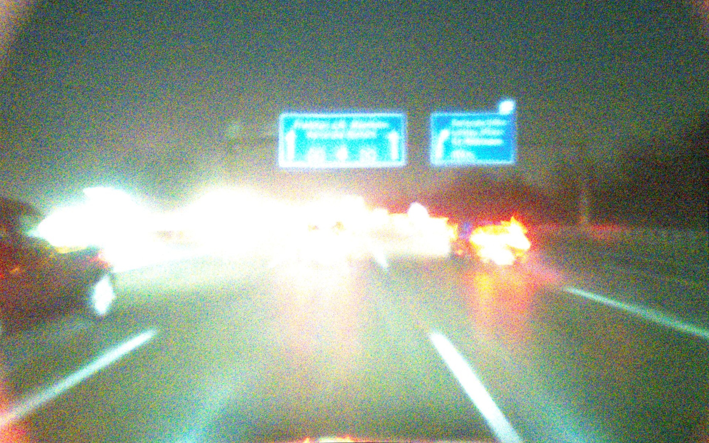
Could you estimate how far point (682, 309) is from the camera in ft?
34.0

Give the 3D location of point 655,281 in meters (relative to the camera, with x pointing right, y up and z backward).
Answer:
(7.37, -1.53, -14.90)

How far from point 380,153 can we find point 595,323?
35.4 m

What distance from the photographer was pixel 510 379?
19.3 feet

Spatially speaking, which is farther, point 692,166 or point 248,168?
point 248,168

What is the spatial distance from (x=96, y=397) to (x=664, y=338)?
6818 millimetres

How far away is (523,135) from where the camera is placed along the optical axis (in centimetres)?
4367

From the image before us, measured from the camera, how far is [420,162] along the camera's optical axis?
4402cm

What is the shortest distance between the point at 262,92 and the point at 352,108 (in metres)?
6.59

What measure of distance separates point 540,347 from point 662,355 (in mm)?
1363

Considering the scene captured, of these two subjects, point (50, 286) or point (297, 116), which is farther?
point (297, 116)

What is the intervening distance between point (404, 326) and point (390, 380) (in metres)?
2.71

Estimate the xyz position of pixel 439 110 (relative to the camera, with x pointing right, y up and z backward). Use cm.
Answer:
(581, 751, -4384)

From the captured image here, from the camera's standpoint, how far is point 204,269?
16778 mm

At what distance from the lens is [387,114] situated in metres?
43.9

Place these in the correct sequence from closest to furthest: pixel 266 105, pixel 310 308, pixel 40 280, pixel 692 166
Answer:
pixel 40 280
pixel 310 308
pixel 692 166
pixel 266 105

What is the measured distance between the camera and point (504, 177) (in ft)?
144

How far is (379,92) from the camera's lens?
4344cm

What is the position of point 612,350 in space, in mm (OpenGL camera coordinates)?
(3007, -1503, -7112)

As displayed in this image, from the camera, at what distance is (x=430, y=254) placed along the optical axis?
4429cm

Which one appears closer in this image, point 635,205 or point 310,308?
point 310,308

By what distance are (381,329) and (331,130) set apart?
119 feet

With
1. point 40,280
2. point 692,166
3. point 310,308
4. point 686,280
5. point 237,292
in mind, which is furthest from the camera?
point 692,166
